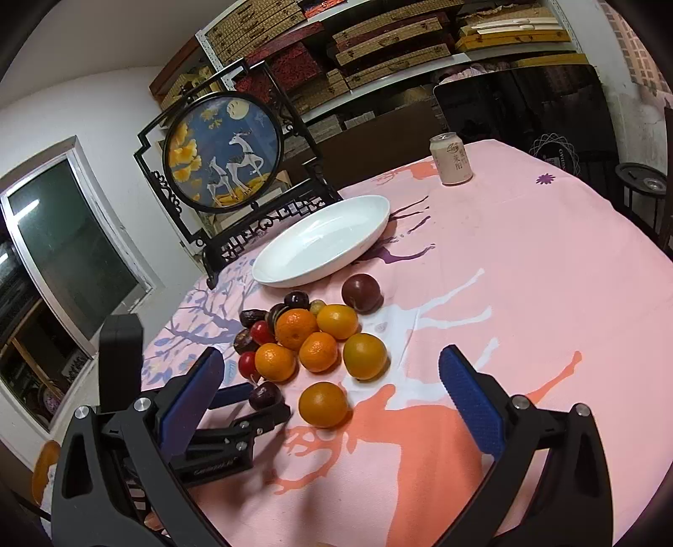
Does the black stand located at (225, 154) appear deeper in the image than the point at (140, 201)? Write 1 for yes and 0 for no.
0
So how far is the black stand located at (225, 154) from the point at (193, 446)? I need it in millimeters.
599 mm
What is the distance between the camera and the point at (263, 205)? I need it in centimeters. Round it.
61 cm
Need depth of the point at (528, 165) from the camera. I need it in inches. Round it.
13 in
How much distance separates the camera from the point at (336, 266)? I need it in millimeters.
329 mm
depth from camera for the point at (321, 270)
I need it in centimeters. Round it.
32 cm
